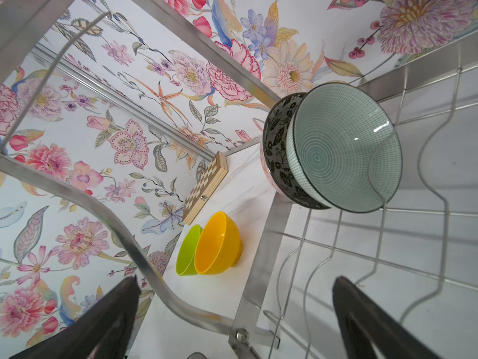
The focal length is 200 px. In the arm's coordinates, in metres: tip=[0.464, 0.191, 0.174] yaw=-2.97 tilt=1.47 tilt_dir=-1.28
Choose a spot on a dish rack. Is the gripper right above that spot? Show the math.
Dish rack: at (448, 66)
Where the gripper would land: (397, 357)
Offset right in the image ≈ 0.165 m
Offset up in the image ≈ 0.136 m
Image right, in the arm's axes = (cos(yaw), sin(yaw)) = (cos(-2.97), sin(-2.97)) = (-0.985, -0.171)
Image up, in the arm's axes = (-sin(yaw), cos(yaw)) = (0.171, -0.985)
Move = offset right * image right + offset up * image up = 0.165 * (-0.985, -0.171) + 0.136 * (0.171, -0.985) = (-0.139, -0.162) m
Goal = tip + move = (0.464, 0.191) + (-0.139, -0.162) = (0.325, 0.029) m
Length of the move = sqrt((-0.139)^2 + (-0.162)^2) = 0.213 m
Lined up (within 0.02 m)? 0.213 >= 0.02, so no
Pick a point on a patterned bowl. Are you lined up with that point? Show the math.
Patterned bowl: at (339, 126)
Where the gripper would land: (397, 357)
Offset right in the image ≈ 0.078 m (measured parallel to the ground, though from here the point appears left of the landing spot)
Offset up in the image ≈ 0.148 m
Image right, in the arm's axes = (cos(yaw), sin(yaw)) = (cos(-2.97), sin(-2.97)) = (-0.985, -0.171)
Image up, in the arm's axes = (-sin(yaw), cos(yaw)) = (0.171, -0.985)
Move = offset right * image right + offset up * image up = 0.078 * (-0.985, -0.171) + 0.148 * (0.171, -0.985) = (-0.052, -0.159) m
Goal = tip + move = (0.464, 0.191) + (-0.052, -0.159) = (0.412, 0.032) m
Length of the move = sqrt((-0.052)^2 + (-0.159)^2) = 0.167 m
Lined up (within 0.02 m)? 0.167 >= 0.02, so no
